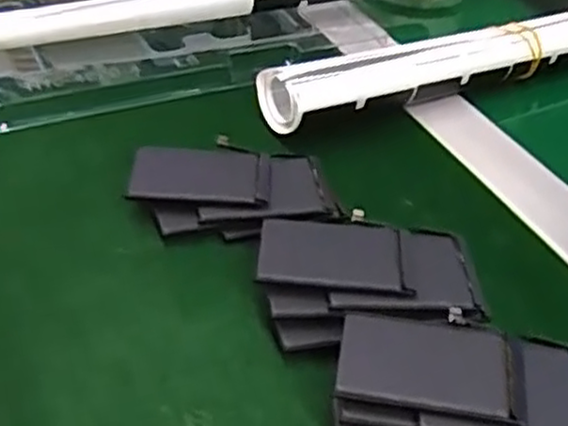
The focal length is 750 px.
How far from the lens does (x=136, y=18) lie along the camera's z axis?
1.333 feet

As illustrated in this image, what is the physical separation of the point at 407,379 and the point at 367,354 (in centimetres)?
1.5

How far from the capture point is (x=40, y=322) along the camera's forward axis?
0.272 metres

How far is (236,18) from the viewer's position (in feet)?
1.453

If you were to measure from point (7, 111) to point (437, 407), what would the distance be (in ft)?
0.805

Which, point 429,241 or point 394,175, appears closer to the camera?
point 429,241

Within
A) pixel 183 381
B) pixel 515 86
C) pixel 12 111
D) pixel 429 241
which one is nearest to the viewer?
pixel 183 381

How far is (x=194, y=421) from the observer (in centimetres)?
24.9

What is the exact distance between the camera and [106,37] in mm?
405

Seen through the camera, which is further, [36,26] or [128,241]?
[36,26]

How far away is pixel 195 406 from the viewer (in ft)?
0.832

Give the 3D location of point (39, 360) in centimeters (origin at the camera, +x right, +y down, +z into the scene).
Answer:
(-8.4, 5.1, 26.0)

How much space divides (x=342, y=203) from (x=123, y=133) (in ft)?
0.378

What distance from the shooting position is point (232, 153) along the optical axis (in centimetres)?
33.5

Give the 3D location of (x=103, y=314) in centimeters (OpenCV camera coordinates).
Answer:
(-6.7, 3.8, 27.9)

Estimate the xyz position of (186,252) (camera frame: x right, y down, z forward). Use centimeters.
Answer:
(-4.0, 1.6, 30.8)

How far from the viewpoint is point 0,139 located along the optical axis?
1.164 feet

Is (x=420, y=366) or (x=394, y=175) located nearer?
(x=420, y=366)

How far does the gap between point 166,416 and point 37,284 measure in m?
0.077

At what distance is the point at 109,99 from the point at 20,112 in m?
0.044

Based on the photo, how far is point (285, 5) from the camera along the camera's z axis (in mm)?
453

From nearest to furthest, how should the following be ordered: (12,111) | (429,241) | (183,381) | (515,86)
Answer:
(183,381)
(429,241)
(12,111)
(515,86)

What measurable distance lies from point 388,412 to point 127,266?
0.404ft
